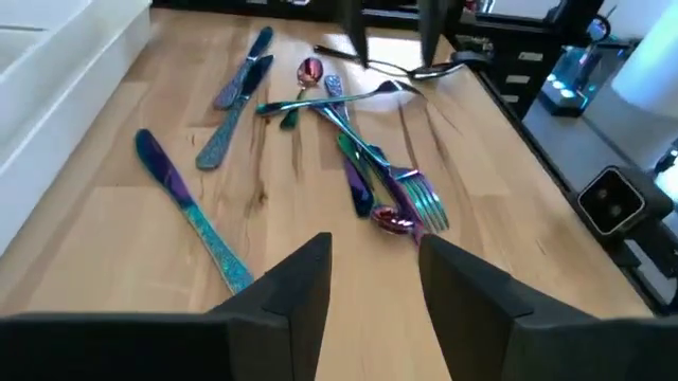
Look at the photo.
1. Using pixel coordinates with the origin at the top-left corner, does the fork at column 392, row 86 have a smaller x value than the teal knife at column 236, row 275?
no
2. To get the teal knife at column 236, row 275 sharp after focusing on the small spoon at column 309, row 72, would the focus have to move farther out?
no
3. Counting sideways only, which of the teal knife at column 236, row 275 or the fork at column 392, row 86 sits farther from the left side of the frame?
the fork
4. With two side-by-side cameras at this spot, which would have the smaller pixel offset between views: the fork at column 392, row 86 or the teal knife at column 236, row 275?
the fork
